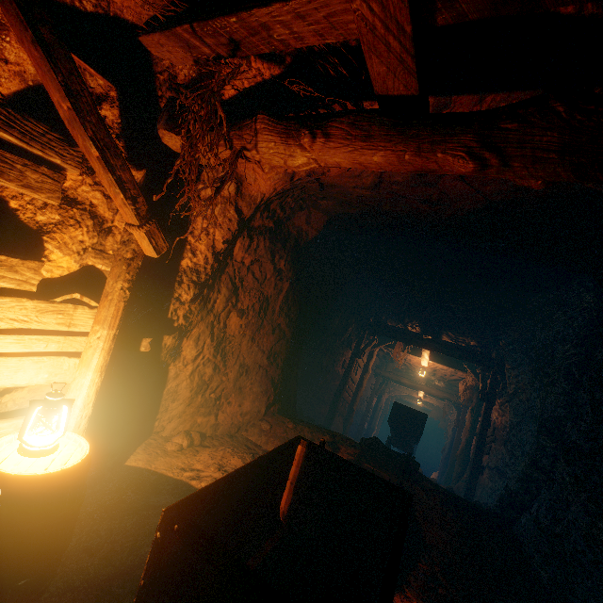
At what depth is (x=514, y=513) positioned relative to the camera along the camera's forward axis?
184 inches

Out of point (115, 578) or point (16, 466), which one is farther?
point (115, 578)

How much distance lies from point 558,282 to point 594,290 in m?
0.70

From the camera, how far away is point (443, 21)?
1.49m

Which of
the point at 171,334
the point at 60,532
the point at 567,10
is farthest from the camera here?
the point at 171,334

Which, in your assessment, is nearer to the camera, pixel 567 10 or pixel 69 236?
pixel 567 10

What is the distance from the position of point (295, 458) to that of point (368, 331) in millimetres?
8387

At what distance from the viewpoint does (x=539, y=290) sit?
6.50m

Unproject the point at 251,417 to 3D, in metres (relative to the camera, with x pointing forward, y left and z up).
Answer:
(5.78, 0.97, -2.23)

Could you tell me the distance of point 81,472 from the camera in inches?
85.8

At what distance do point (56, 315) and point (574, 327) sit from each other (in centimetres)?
771

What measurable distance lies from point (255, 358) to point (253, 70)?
458cm

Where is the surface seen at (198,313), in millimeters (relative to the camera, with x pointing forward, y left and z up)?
(4371, 1496, -171)

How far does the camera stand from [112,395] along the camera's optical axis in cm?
371

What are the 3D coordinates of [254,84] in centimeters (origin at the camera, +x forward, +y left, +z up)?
(251, 39, 181)

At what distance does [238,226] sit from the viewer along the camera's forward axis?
4.11m

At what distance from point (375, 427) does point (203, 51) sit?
19.6 m

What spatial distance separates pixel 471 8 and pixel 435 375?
14.8m

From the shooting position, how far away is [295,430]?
566cm

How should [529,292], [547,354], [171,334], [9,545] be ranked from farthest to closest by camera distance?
[529,292] → [547,354] → [171,334] → [9,545]

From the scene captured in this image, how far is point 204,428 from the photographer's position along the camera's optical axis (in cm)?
523

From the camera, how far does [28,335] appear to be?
2.44 meters

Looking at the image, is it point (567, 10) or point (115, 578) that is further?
point (115, 578)
